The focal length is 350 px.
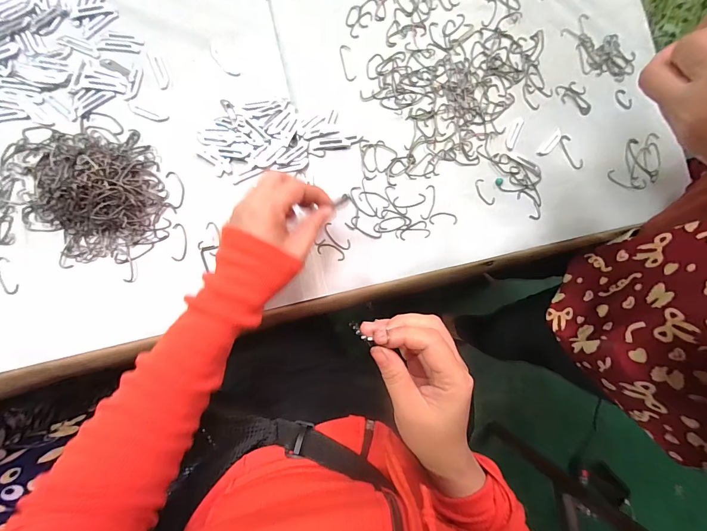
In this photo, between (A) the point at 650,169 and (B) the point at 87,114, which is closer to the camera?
(B) the point at 87,114

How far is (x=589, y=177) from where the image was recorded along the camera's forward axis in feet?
1.355

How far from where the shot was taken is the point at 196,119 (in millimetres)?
368

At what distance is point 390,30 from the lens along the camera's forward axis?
40.1cm

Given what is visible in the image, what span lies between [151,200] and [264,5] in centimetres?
24.9

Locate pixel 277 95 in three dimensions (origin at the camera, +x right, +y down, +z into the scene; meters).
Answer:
(-0.083, -0.186, 0.379)

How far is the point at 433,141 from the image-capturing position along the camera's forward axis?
1.299ft

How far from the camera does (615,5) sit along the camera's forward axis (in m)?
0.432

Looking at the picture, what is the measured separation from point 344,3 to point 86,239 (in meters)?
0.378

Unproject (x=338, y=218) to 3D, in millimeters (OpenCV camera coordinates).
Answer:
(-16, -51, 375)

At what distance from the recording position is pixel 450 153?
39.8 cm

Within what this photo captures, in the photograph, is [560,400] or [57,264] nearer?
[57,264]

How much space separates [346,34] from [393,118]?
11.0 centimetres

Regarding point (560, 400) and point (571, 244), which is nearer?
point (571, 244)

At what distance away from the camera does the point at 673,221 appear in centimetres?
34.6

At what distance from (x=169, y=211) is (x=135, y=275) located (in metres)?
0.073

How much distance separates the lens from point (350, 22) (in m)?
0.398

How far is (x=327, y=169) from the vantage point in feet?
1.249

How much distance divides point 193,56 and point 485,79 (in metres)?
0.331

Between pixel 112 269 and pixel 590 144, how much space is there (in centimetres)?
55.4

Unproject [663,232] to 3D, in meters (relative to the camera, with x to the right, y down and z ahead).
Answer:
(0.314, -0.033, 0.351)

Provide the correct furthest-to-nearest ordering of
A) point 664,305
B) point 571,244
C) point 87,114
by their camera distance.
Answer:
point 571,244, point 87,114, point 664,305

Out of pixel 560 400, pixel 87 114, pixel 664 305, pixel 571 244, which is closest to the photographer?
pixel 664 305
